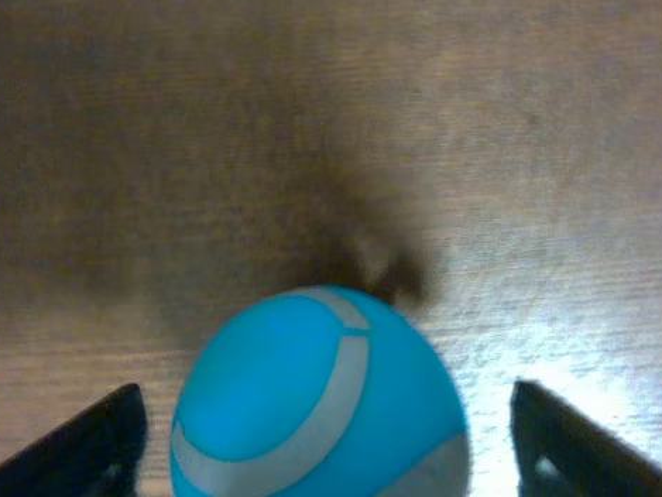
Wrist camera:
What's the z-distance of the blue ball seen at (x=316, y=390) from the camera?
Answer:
Roughly 0.069 m
